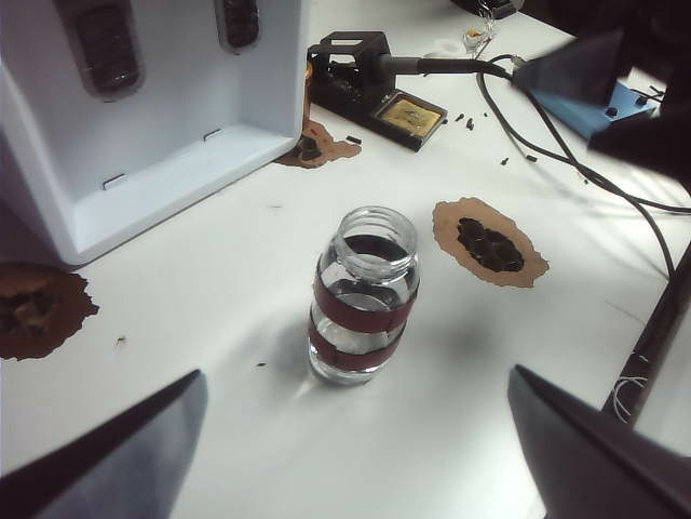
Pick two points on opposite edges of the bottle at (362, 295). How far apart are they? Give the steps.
Physical size ≈ 5.5 cm
Endpoints: (314, 287), (411, 304)
Size in pixels = √((411 − 314)² + (304 − 287)²) = 98 px
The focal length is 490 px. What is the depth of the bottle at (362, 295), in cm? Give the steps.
Distance from the camera = focal length × physical size ÷ size in pixels = 490 × 5.5 ÷ 98 = 27.5 cm
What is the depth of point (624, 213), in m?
0.497
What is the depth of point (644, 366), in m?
0.383
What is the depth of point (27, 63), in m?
0.291
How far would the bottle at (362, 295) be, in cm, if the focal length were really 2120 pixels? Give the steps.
Distance from the camera = focal length × physical size ÷ size in pixels = 2120 × 5.5 ÷ 98 = 119.0 cm
